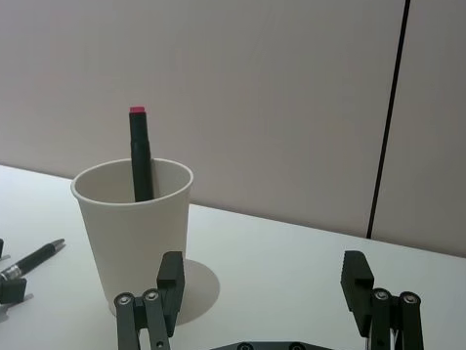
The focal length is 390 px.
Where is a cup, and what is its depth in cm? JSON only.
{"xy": [132, 235], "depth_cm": 26.1}
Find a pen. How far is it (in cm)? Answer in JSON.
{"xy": [141, 147], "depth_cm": 31.1}
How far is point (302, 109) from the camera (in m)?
0.41
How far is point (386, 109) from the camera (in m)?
0.38
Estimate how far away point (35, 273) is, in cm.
36.0
